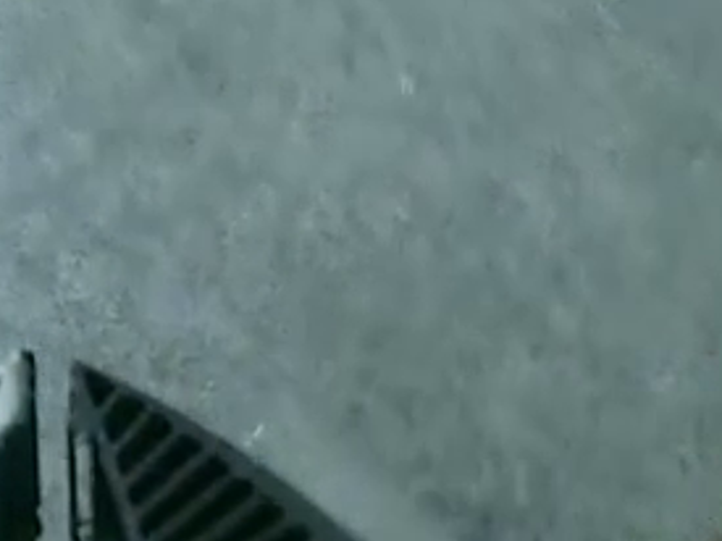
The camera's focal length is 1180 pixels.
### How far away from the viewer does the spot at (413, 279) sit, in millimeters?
374 mm

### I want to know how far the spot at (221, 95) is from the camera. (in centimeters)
36.6 cm

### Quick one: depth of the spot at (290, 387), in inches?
13.1 in

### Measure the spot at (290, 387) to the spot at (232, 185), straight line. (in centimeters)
6.5 cm

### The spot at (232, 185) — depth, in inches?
14.0 in

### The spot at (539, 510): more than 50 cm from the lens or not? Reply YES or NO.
NO

